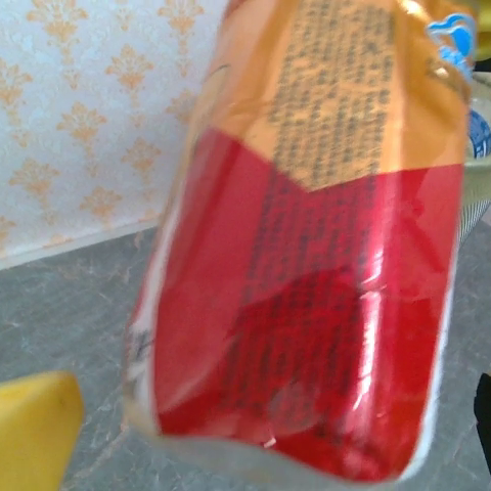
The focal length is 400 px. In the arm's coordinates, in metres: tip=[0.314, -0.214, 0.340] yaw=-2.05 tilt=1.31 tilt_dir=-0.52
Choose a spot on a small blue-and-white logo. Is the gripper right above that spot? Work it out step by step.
Small blue-and-white logo: pixel (454, 35)
Spot straight below the gripper: (276, 395)
Offset right in the picture ≈ 0.027 m
Offset up in the picture ≈ 0.039 m
Picture right, in the arm's axes = (cos(yaw), sin(yaw)) = (cos(-2.05), sin(-2.05)) = (-0.461, -0.887)
Picture up, in the arm's axes = (-sin(yaw), cos(yaw)) = (0.887, -0.461)
Move = offset right * picture right + offset up * picture up = 0.027 * (-0.461, -0.887) + 0.039 * (0.887, -0.461) = (0.022, -0.042) m
Goal = tip + move = (0.314, -0.214) + (0.022, -0.042) = (0.336, -0.256) m
Length of the move = sqrt(0.022^2 + (-0.042)^2) = 0.047 m
Lined up (within 0.02 m)? 0.047 >= 0.02, so no
